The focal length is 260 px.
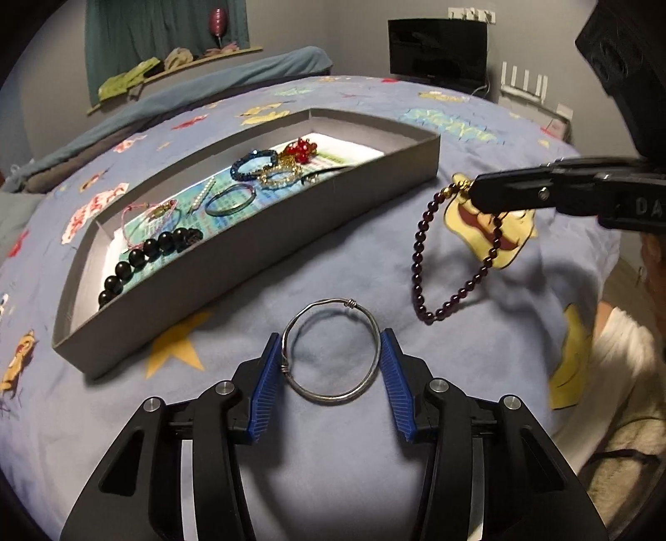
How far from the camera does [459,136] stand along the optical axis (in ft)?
0.931

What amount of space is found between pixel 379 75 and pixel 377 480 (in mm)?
2144

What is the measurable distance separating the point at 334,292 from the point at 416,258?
0.152 ft

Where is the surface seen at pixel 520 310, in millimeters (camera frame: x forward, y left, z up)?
(122, -111, -21)

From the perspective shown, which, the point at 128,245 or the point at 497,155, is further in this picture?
the point at 497,155

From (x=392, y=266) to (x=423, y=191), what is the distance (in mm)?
74

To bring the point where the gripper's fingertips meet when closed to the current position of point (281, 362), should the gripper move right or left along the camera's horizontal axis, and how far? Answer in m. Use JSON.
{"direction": "left", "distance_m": 0.024}

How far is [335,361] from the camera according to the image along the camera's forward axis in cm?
12.0

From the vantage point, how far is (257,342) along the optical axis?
12.1 centimetres

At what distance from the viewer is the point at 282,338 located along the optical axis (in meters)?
0.118

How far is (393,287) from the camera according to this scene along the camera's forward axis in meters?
0.135

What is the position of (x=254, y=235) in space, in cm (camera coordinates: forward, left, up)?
(11.9, 3.8, 1.9)

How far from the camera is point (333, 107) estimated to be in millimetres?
417

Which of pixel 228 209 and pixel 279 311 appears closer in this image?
pixel 279 311

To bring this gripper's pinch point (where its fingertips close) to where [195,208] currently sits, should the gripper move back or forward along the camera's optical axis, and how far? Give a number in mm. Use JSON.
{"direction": "forward", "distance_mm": 69}

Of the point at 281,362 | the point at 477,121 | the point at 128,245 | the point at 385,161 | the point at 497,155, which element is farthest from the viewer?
the point at 477,121

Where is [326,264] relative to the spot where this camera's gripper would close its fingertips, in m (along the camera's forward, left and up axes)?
(0.013, 0.003, 0.041)

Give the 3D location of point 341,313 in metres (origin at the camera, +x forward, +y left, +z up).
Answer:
(0.129, -0.004, -0.019)

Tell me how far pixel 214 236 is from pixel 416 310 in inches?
4.17

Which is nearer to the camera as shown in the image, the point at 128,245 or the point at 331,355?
the point at 331,355

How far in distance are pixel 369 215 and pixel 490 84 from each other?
4.812 ft

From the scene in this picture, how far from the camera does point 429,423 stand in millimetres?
66

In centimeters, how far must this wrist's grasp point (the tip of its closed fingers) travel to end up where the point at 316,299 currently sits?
2.4

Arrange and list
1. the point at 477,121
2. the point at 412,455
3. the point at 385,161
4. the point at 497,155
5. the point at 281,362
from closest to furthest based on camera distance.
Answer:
the point at 412,455 → the point at 281,362 → the point at 385,161 → the point at 497,155 → the point at 477,121

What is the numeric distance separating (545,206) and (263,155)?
0.869 feet

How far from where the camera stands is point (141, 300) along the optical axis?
97 millimetres

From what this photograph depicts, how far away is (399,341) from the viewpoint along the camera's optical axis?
0.120 m
